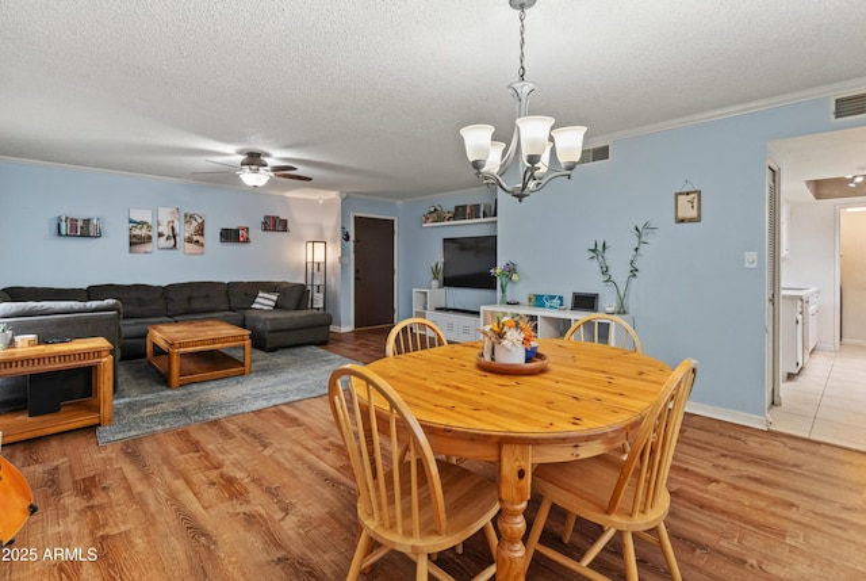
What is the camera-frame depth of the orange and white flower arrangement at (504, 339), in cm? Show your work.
Edges: (481, 334), (534, 334)
Actual span parallel to the image plane ≈ 23.2 cm
Span in pixels = 534 - 481 = 53 px
Focal length ≈ 420 px
Distance = focal length · actual span / span in pixels = 420 · 23.2 / 53 = 183.8 cm
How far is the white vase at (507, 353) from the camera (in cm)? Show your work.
Edges: (493, 353), (525, 355)
Actual span parallel to the image plane ≈ 13.8 cm
Span in pixels = √((525 - 493)² + (355 - 353)²) = 32 px
Distance = focal length · actual span / span in pixels = 420 · 13.8 / 32 = 181.1 cm
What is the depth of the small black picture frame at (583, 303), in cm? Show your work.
Edges: (571, 302), (599, 302)
Actual span parallel to the image plane ≈ 26.4 cm
Span in pixels = 599 - 571 = 28 px
Distance = focal length · actual span / span in pixels = 420 · 26.4 / 28 = 396.0 cm
